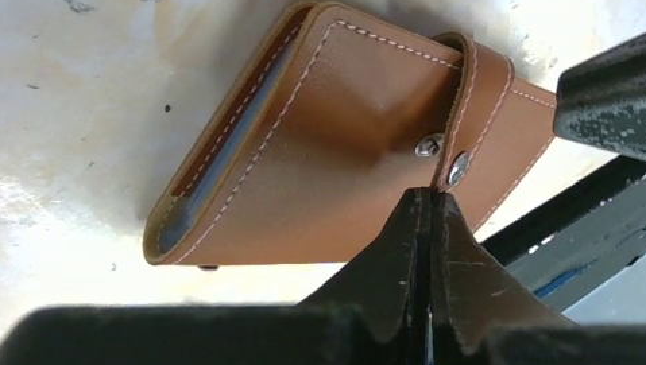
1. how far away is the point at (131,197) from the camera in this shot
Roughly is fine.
0.14 meters
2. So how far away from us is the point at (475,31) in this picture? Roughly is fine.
0.15 meters
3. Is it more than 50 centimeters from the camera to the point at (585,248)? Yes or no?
no
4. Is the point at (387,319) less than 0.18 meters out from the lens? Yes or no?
yes
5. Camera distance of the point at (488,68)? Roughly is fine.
0.14 meters
